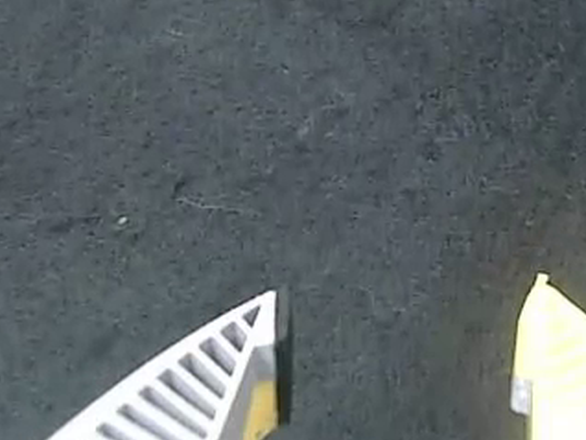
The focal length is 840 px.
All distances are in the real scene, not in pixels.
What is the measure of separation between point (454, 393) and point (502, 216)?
48 millimetres

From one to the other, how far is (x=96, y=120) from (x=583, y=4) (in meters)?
0.144

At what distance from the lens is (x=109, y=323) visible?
0.657ft

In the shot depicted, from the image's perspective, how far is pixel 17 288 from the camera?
203mm

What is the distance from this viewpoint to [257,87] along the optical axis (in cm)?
22.6

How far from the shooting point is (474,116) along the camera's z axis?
22.6 centimetres

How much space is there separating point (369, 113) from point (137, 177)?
6.4 centimetres

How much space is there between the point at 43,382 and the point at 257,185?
0.224 ft

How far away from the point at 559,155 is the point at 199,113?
3.82 inches

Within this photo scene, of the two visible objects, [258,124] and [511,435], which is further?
[258,124]

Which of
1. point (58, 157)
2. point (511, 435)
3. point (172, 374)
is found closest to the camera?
point (172, 374)

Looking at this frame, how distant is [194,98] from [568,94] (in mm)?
104

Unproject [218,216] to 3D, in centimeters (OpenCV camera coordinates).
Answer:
(-1.9, -0.1, 21.2)

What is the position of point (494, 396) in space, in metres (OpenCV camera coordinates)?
(0.047, 0.041, 0.197)

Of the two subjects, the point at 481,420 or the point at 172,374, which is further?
the point at 481,420

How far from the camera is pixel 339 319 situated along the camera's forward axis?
20.3cm

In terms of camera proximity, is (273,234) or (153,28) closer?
(273,234)

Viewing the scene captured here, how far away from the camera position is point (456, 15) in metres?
0.239

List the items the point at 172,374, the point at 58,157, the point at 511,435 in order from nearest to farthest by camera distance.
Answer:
the point at 172,374, the point at 511,435, the point at 58,157

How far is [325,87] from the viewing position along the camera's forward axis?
0.227 meters

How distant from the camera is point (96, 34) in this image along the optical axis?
9.09 inches

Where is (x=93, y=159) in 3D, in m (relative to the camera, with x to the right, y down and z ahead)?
(-0.051, -0.016, 0.216)

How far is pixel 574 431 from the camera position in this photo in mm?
98
